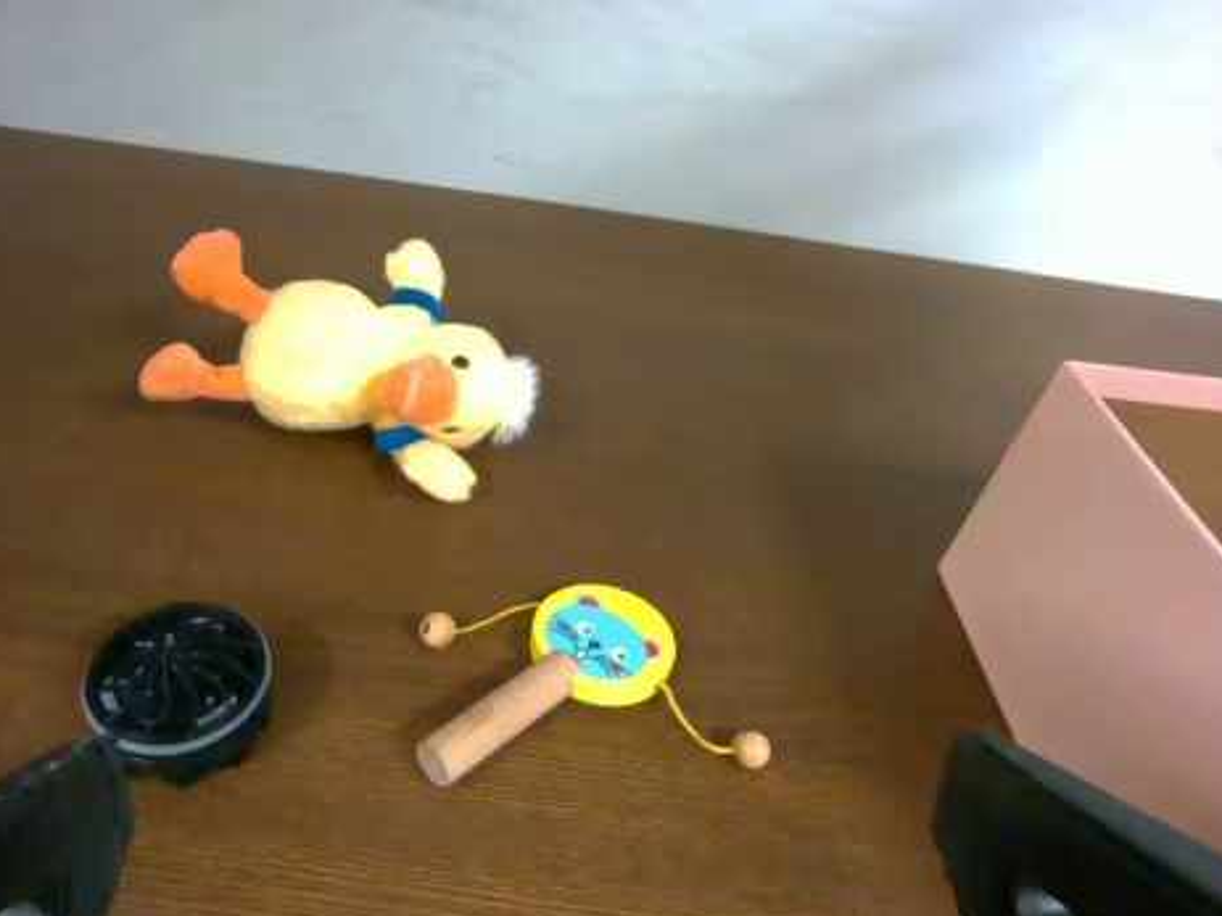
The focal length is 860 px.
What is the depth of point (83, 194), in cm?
52.1
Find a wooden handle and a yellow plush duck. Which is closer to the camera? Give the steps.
Wooden handle: at (479, 729), depth ≈ 25.1 cm
Yellow plush duck: at (352, 365), depth ≈ 33.7 cm
Compare the depths: 25.1 < 33.7
Closer to the camera: wooden handle
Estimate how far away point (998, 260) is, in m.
0.60
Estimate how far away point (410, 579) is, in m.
0.31
